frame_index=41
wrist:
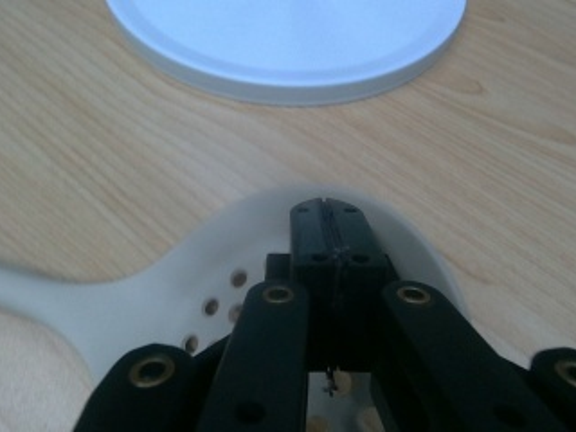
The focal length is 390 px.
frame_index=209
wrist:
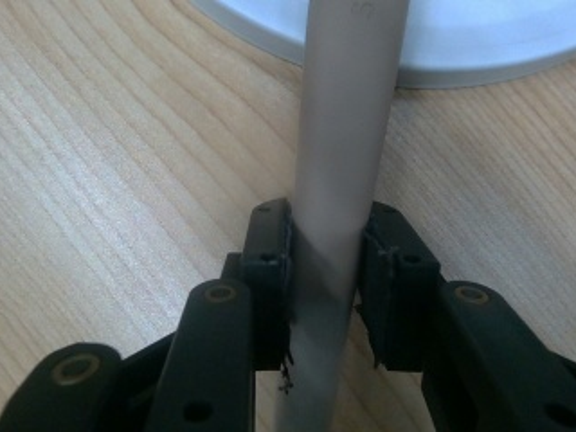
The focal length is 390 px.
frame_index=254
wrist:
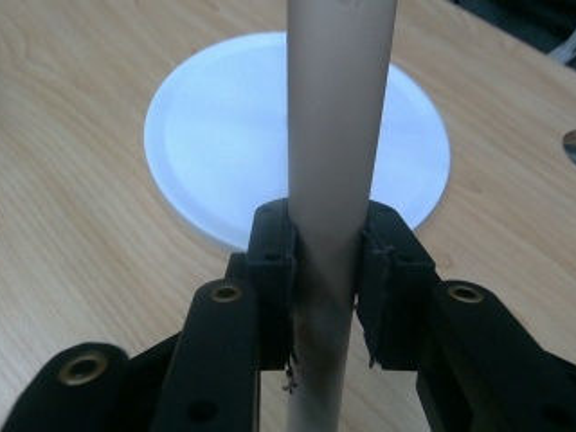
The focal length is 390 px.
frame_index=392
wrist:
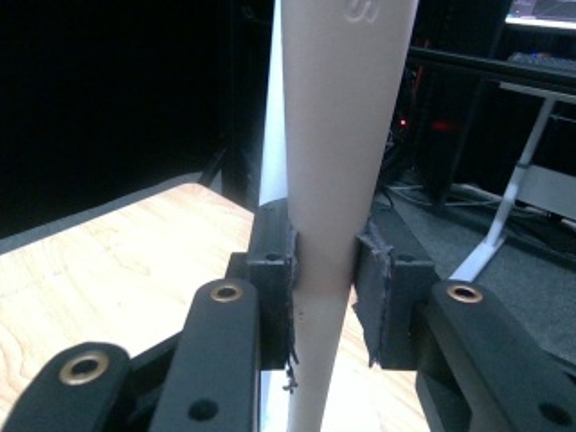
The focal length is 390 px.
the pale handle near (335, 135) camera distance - 2.8in
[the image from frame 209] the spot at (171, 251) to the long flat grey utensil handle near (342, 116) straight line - 2.6in
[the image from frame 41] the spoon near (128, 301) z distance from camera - 5.4in
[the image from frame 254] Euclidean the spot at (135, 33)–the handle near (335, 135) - 12.8in
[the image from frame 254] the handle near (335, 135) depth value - 2.9in
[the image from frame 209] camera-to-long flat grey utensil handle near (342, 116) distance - 2.8in
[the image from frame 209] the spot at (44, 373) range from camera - 2.2in
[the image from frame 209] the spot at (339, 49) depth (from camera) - 2.6in
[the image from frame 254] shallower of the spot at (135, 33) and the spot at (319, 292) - the spot at (319, 292)
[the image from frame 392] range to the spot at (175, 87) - 56.5in
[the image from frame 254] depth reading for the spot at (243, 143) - 10.4in
